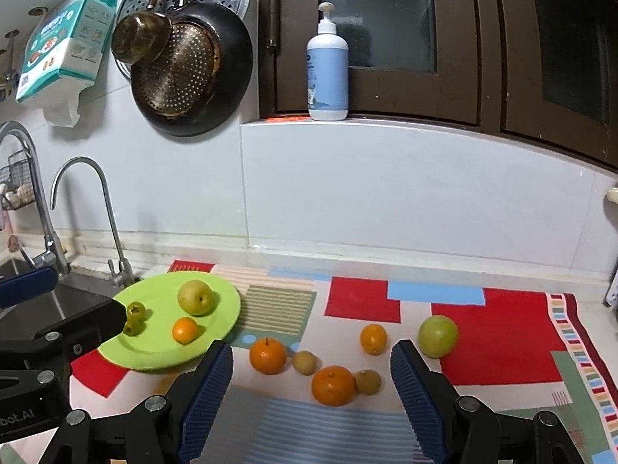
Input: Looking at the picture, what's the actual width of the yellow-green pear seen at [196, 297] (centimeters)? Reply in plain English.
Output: In reality, the yellow-green pear seen at [196, 297] is 5.4 centimetres wide.
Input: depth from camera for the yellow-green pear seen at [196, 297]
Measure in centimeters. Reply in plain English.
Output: Looking through the camera, the yellow-green pear seen at [196, 297] is about 36.8 centimetres away.
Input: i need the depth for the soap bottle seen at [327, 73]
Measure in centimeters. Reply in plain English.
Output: Measured from the camera, the soap bottle seen at [327, 73] is 35.0 centimetres away.
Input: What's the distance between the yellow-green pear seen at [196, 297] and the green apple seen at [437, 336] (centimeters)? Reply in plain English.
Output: The yellow-green pear seen at [196, 297] and the green apple seen at [437, 336] are 30.2 centimetres apart.
